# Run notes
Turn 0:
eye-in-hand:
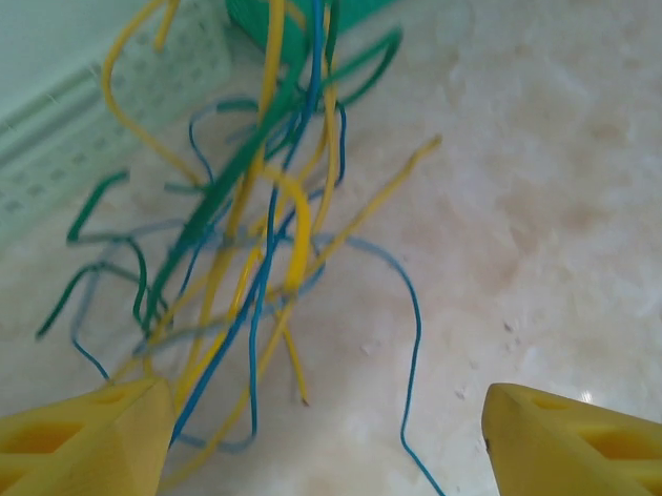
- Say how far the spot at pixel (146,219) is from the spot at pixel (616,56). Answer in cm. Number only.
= 34.6
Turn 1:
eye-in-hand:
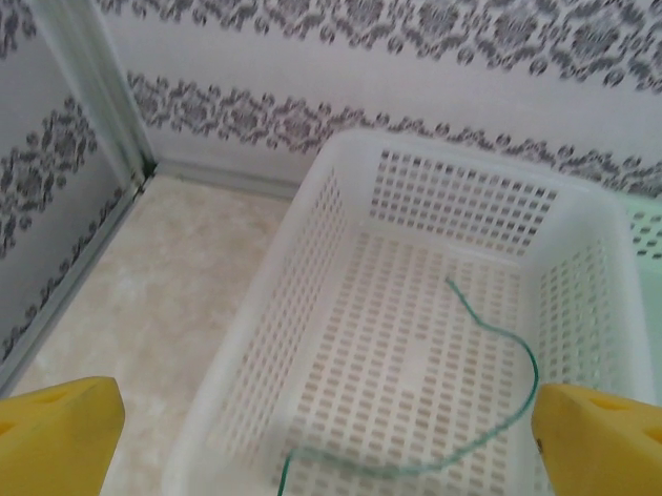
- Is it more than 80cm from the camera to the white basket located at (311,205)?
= nope
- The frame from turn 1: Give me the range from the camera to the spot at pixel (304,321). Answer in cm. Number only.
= 36.4
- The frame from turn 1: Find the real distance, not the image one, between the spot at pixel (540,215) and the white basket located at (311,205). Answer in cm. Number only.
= 21.6
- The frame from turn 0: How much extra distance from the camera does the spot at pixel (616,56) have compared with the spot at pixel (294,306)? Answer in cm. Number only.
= 6.5
